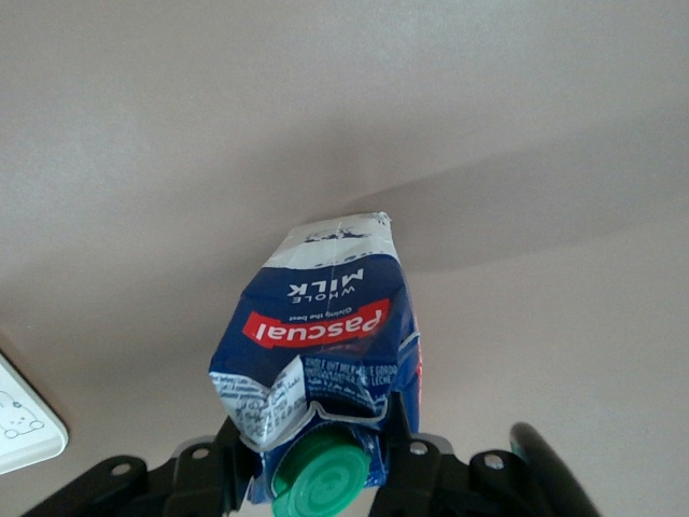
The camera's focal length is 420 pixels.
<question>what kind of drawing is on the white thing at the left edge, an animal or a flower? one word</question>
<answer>animal</answer>
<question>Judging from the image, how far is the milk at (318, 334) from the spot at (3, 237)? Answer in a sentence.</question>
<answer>I'd say 41.1 centimeters.</answer>
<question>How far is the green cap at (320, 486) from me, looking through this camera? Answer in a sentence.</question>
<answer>The depth is 12.6 centimeters.</answer>
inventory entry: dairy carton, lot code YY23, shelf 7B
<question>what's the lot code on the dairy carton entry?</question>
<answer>lot code YY23</answer>
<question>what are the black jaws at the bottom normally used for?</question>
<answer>gripping and holding things</answer>
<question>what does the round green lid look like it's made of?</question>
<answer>it looks like it's made of plastic.</answer>
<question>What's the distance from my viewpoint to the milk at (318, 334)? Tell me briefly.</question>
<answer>About 13.2 centimeters.</answer>
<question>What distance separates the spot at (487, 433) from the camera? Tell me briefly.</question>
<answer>Looks like 44.2 centimeters.</answer>
